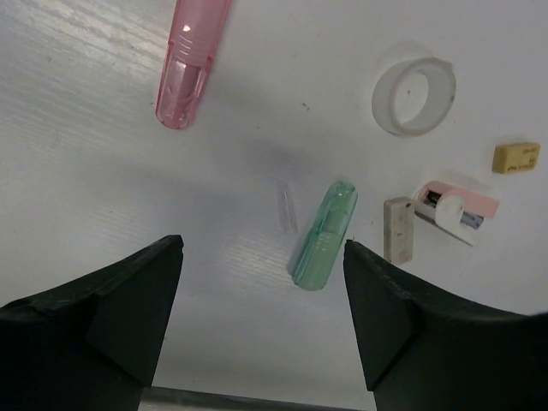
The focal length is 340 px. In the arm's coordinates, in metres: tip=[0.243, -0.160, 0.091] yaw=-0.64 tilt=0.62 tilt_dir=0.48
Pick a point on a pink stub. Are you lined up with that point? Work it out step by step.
Pink stub: at (199, 19)
Spot straight below the gripper: (228, 195)
Gap right in the image ≈ -0.014 m
Gap up in the image ≈ 0.101 m
Image right, in the arm's axes = (cos(yaw), sin(yaw)) = (cos(-0.64), sin(-0.64)) = (0.802, -0.597)
Image up, in the arm's axes = (-sin(yaw), cos(yaw)) = (0.597, 0.802)
Move = gap right × image right + gap up × image up = -0.014 × (0.802, -0.597) + 0.101 × (0.597, 0.802) = (0.049, 0.089) m
Target = tip + move = (0.243, -0.160) + (0.049, 0.089) = (0.292, -0.071) m
Distance to move = √(0.049² + 0.089²) = 0.102 m
Lined up (within 0.02 m)? 0.102 ≥ 0.02, so no
